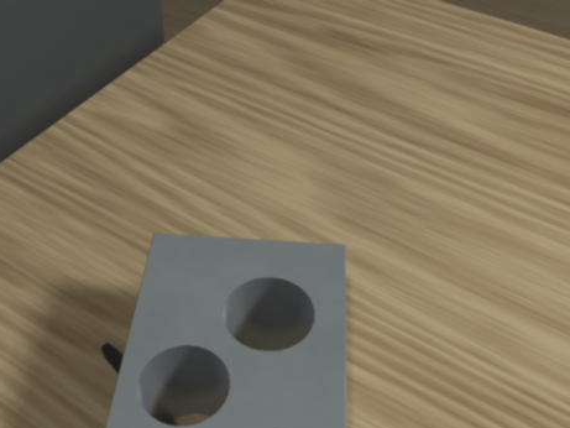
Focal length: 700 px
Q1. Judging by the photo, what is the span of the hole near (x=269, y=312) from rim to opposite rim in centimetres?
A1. around 4.9 centimetres

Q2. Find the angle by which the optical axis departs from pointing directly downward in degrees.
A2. around 45 deg

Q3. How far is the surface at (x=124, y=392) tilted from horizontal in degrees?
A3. around 0 deg

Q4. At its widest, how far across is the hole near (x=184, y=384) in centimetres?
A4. around 4.6 centimetres

